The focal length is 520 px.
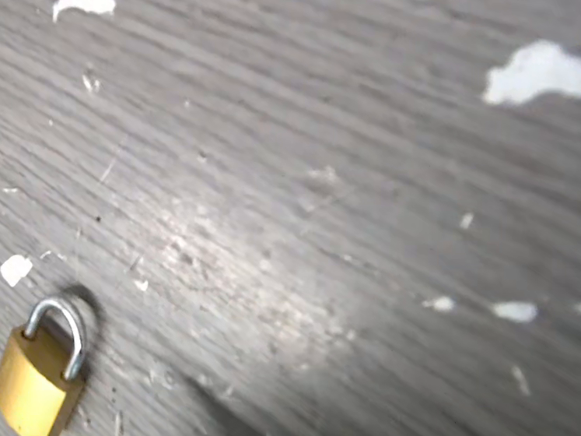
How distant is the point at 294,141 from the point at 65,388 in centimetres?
6.8

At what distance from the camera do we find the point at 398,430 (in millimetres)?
91

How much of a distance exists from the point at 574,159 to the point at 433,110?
17 mm

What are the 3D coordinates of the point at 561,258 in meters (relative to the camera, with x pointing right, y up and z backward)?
(0.032, -0.005, -0.081)

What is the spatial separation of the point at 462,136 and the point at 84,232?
0.234 feet

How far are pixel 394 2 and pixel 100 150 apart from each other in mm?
57

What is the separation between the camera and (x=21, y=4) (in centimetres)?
10.3

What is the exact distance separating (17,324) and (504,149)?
106 mm

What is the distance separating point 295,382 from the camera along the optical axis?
0.10 meters

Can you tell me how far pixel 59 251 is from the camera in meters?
0.11

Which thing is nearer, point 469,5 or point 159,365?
point 469,5

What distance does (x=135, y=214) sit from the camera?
101mm

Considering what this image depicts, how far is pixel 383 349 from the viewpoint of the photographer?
0.293 ft

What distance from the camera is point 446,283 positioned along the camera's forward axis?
0.09 meters

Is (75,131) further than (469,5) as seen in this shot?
Yes

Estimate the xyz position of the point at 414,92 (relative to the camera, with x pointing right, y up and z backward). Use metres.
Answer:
(0.016, 0.016, -0.083)

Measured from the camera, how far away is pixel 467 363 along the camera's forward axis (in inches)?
3.38

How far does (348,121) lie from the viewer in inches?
3.39

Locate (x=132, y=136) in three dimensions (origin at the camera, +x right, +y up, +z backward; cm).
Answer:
(-3.1, 1.5, -9.9)
